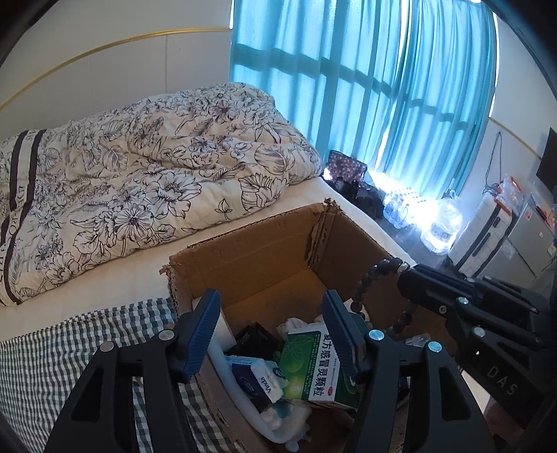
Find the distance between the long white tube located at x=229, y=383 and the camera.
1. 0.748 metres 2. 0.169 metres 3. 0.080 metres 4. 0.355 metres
2
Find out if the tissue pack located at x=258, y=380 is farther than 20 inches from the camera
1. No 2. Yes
1
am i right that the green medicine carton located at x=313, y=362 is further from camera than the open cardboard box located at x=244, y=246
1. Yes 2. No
2
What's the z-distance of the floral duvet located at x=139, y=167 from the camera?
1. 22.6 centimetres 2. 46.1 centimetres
2
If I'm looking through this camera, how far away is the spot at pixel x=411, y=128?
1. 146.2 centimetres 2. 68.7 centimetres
1
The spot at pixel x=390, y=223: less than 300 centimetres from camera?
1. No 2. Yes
2
